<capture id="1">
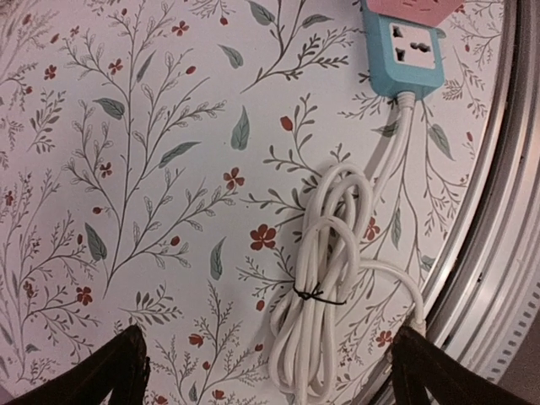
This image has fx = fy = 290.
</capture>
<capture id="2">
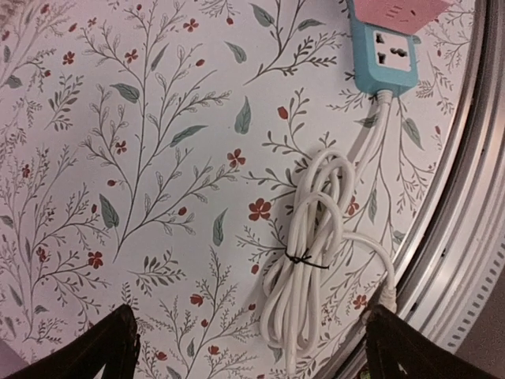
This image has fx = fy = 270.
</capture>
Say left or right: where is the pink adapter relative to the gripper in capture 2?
right
